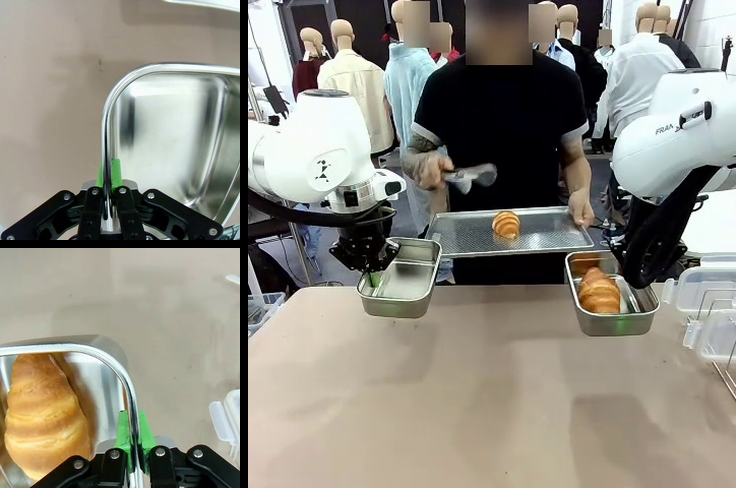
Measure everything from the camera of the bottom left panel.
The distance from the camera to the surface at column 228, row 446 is 33.4 centimetres.
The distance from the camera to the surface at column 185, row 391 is 31.8 centimetres.
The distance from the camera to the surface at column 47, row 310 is 31.2 centimetres.
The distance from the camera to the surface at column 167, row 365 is 31.2 centimetres.
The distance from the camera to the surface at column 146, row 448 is 11.0 centimetres.
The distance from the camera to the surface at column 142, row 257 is 27.5 centimetres.
